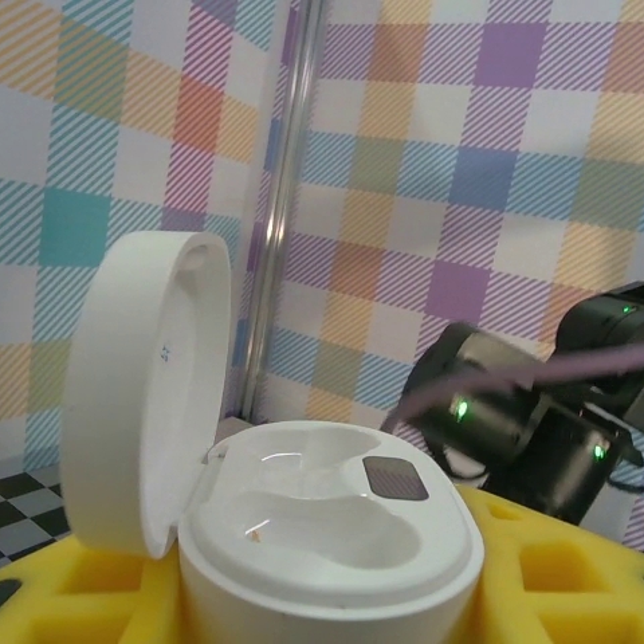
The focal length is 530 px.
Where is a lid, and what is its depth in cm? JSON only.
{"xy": [149, 352], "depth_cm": 5.5}
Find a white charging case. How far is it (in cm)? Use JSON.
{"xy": [322, 533], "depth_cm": 6.4}
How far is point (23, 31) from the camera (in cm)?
51.2
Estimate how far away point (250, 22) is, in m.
0.784
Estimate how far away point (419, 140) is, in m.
0.833
